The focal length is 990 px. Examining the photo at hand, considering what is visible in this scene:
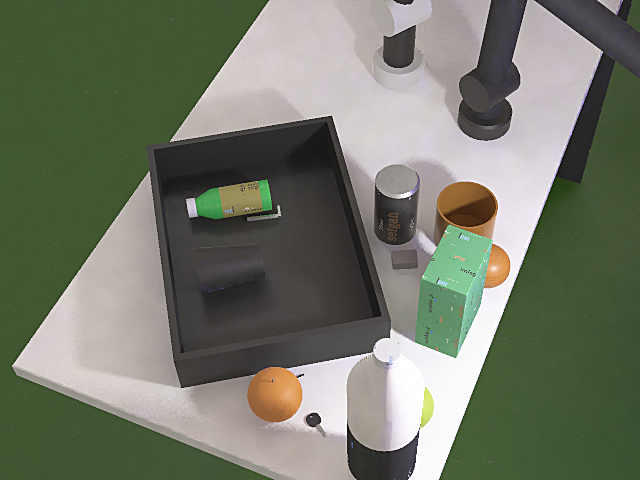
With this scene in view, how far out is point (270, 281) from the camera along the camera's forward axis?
4.900ft

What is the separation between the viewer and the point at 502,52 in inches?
59.65

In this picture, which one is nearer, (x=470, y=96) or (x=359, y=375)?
(x=359, y=375)

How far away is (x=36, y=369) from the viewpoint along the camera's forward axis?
4.645ft

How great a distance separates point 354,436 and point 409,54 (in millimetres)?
773

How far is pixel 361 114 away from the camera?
5.584 feet

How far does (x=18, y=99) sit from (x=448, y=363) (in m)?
1.771

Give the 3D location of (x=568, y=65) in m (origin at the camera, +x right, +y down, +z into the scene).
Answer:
(0.441, -0.310, 1.761)

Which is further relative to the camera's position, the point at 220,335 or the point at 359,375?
the point at 220,335

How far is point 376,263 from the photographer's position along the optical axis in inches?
59.54

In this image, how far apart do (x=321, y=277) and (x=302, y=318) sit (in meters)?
0.078

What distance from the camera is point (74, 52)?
9.355ft

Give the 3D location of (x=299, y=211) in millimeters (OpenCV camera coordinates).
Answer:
(-32, -45, 1573)

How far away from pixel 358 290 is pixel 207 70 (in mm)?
1472

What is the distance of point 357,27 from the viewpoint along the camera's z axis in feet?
6.025

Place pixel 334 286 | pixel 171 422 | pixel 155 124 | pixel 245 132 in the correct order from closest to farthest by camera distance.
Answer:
pixel 171 422
pixel 334 286
pixel 245 132
pixel 155 124

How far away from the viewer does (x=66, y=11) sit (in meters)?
2.961
